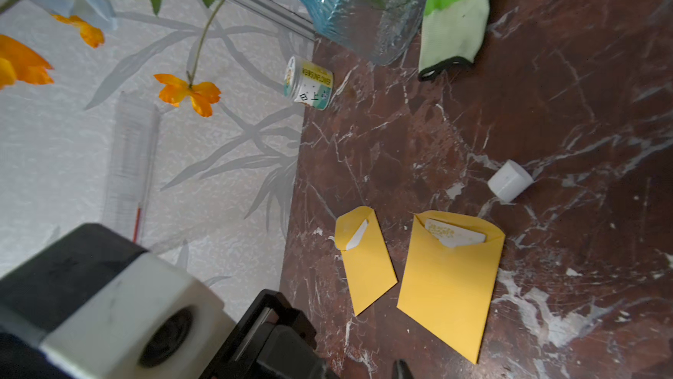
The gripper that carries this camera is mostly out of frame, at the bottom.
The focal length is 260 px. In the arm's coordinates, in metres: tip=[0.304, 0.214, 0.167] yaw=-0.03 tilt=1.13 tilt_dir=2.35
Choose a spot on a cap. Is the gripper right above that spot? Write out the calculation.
Cap: at (510, 185)
Spot straight below the gripper: (556, 328)
Offset right in the image: about -0.010 m
Offset up in the image: about 0.099 m
Image right, in the arm's axes = (cos(yaw), sin(yaw)) = (cos(-0.03), sin(-0.03)) = (1.000, -0.030)
Image up, in the arm's axes = (-sin(yaw), cos(yaw)) = (0.030, 1.000)
Move = offset right * image right + offset up * image up = -0.010 * (1.000, -0.030) + 0.099 * (0.030, 1.000) = (-0.007, 0.099) m
New position = tip + move = (0.304, 0.214) + (-0.007, 0.099) = (0.297, 0.313) m
Distance to move = sqrt((-0.007)^2 + 0.099^2) = 0.099 m
Lined up (within 0.02 m)? 0.099 >= 0.02, so no
